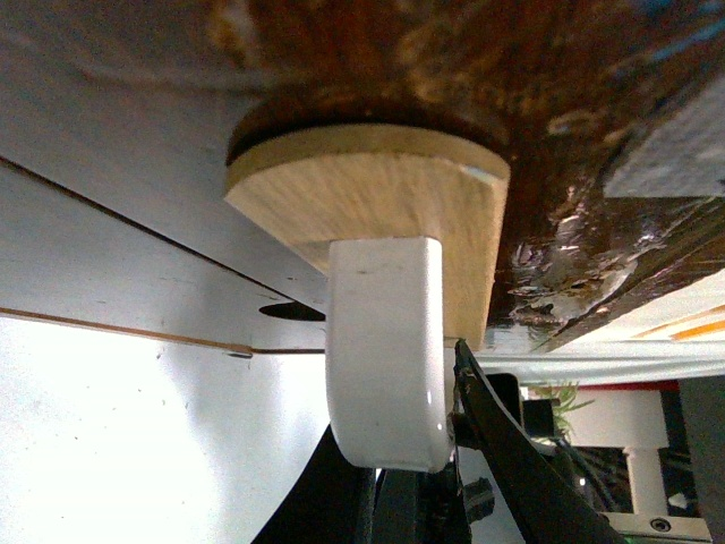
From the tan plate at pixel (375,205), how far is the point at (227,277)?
Straight-line distance, the tan plate at pixel (375,205) to the point at (227,277): 6.2cm.

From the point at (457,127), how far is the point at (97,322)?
Straight-line distance, the point at (457,127) to the point at (97,322): 17.6cm.

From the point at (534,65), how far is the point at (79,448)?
Straight-line distance, the point at (534,65) to the point at (79,448): 21.8cm.

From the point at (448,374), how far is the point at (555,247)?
Straight-line distance, the point at (448,374) to the point at (555,247): 3.4cm.

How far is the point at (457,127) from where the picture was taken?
The point at (457,127) has a depth from the camera of 4.3cm.

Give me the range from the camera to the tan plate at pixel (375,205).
The tan plate at pixel (375,205) lies at roughly 5.2cm from the camera.

